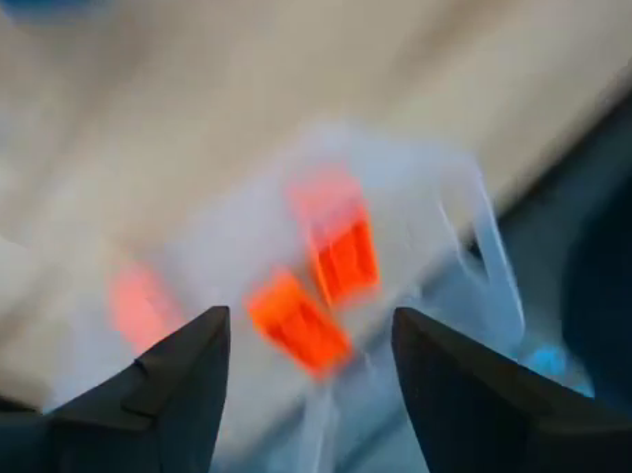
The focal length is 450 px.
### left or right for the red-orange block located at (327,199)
Right.

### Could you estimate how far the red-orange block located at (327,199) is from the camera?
24.4 cm.

